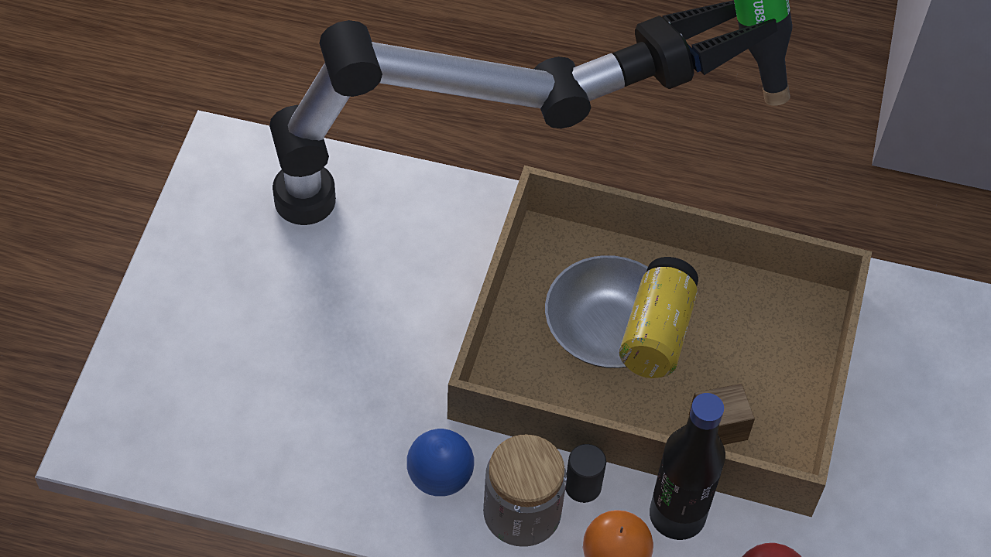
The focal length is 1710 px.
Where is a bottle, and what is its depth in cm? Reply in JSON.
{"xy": [769, 46], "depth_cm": 193.7}
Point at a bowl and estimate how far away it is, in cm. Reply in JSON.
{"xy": [594, 307], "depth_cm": 192.1}
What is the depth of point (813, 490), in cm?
174.7
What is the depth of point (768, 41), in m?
1.93
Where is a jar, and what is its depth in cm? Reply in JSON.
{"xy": [660, 318], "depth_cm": 179.2}
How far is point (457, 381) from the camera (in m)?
1.78
